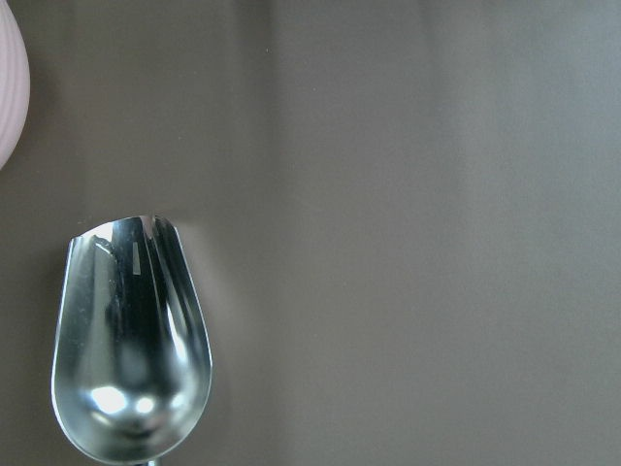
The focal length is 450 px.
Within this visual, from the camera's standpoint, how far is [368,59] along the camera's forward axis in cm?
29.5

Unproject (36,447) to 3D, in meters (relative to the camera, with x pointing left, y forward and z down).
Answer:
(0.188, 0.305, 0.147)

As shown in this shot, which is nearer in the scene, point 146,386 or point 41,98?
point 146,386

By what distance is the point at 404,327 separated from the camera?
29.5cm

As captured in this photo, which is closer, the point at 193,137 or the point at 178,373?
the point at 178,373

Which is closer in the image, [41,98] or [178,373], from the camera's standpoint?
[178,373]

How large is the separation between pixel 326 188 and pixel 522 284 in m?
0.142

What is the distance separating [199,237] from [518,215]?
0.689 feet

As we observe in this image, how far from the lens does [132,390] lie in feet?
0.896

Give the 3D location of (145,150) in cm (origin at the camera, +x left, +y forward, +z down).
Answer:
(11.2, 30.2, -5.4)

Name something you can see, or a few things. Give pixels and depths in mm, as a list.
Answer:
- steel scoop (131,350): 274 mm

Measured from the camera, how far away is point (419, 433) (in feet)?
0.965

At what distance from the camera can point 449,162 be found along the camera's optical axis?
293mm

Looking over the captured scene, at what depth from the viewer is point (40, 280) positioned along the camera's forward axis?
30.5cm

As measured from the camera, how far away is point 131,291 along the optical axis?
27.9cm

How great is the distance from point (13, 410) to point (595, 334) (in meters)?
0.392

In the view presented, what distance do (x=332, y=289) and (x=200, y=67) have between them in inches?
6.79

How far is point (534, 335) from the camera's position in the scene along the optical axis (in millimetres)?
291
